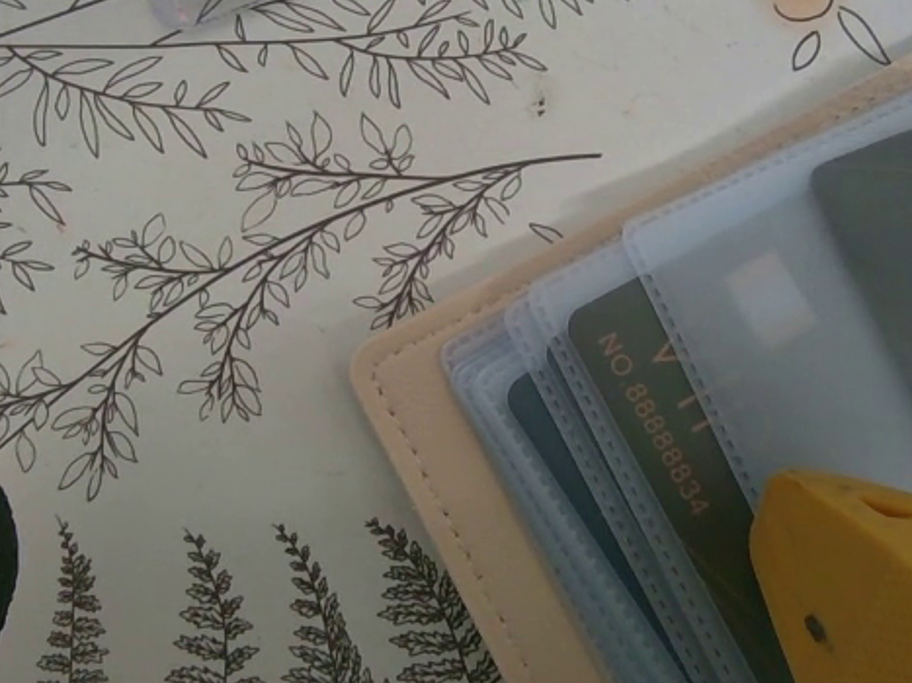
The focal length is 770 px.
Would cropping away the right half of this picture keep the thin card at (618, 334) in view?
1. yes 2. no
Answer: 2
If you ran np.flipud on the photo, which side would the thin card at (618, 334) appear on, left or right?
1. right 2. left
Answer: 1
